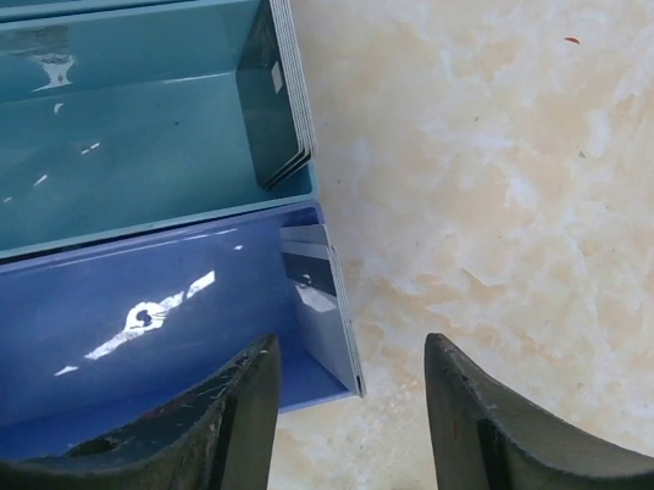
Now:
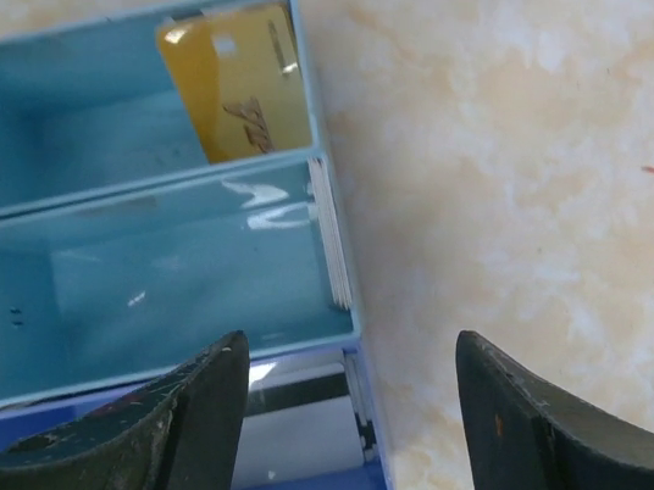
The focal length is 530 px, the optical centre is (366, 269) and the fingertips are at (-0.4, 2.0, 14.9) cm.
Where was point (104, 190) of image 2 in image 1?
out of view
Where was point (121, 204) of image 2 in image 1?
[17, 32]
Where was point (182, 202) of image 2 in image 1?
[100, 39]
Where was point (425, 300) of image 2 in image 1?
[369, 170]
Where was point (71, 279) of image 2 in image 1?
out of view
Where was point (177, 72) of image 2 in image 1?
out of view
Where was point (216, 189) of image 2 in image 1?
[148, 24]
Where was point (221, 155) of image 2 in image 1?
out of view
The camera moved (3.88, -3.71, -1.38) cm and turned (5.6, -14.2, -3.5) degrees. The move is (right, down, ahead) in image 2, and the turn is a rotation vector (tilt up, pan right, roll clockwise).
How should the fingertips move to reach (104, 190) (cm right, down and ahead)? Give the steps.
Match in image 1: out of view, so can't triangulate
Estimated depth ~ 21.1 cm
Right of the camera = (x - centre x) * depth / focal length = (104 - 366) * 21.1 / 530 = -10.4 cm
Down from the camera = (y - centre y) * depth / focal length = (190 - 269) * 21.1 / 530 = -3.1 cm
Offset = (right, down, depth) - fingertips = (-10.4, -3.1, 21.1) - (-0.4, 2.0, 14.9) = (-10.0, -5.1, 6.2) cm
If I closed now, would that point be between the fingertips? no
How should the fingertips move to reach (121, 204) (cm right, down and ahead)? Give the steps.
Match in image 1: (17, 32)
Lens distortion: small
With the camera's turn undone = (17, 32) rotated by (-5.6, 14.2, 3.5) degrees = (201, 100)
Parallax in y = 100 - 204 = -104 px
Pixels from centre = 100 - 269 = -169 px
Depth = (focal length * move down - pixels from centre * move ahead) / parallax = (530 * (-3.71) - (-169) * (-1.38)) / (-104) = (-1966.3 - 233.22) / (-104) = -2199.52 / (-104) = 21.1 cm
Right of the camera = (x - centre x) * depth / focal length = (121 - 366) * 21.1 / 530 = -9.8 cm
Down from the camera = (y - centre y) * depth / focal length = (204 - 269) * 21.1 / 530 = -2.6 cm
Offset = (right, down, depth) - fingertips = (-9.8, -2.6, 21.1) - (-0.4, 2.0, 14.9) = (-9.4, -4.6, 6.2) cm
If I closed now, would that point be between the fingertips? no
